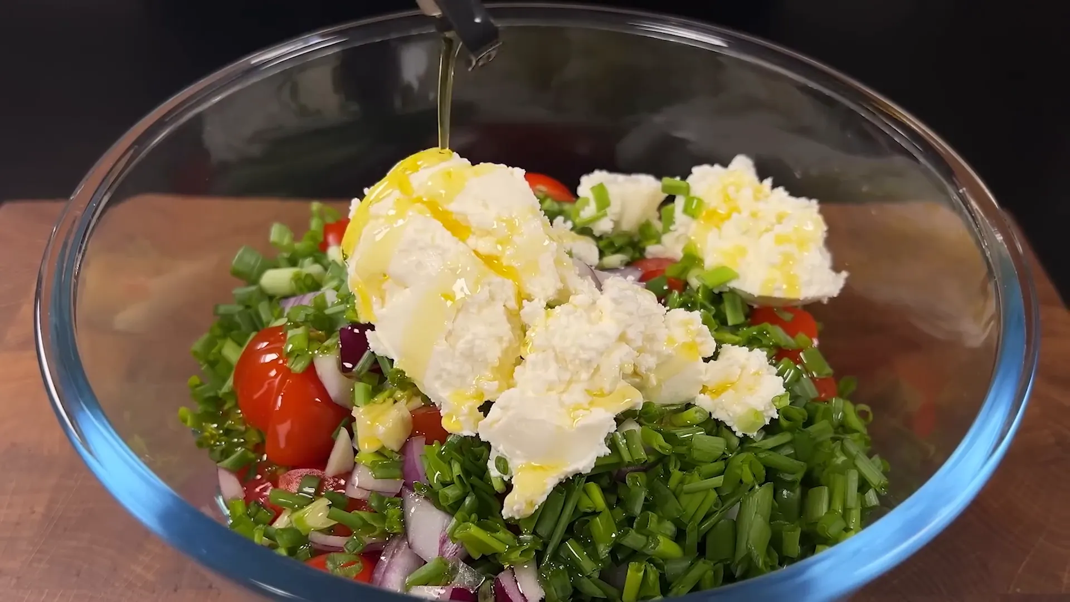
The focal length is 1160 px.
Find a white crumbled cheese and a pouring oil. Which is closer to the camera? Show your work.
White crumbled cheese: at (453, 275), depth ≈ 25.5 cm
Pouring oil: at (446, 85), depth ≈ 29.5 cm
Comparison: 25.5 < 29.5
Closer to the camera: white crumbled cheese
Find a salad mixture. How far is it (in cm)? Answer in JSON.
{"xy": [539, 384], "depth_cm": 24.7}
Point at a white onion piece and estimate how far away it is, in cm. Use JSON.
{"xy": [423, 524], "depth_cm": 26.4}
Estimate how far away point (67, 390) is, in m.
0.253
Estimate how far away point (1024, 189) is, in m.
0.425
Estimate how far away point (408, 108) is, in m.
0.350
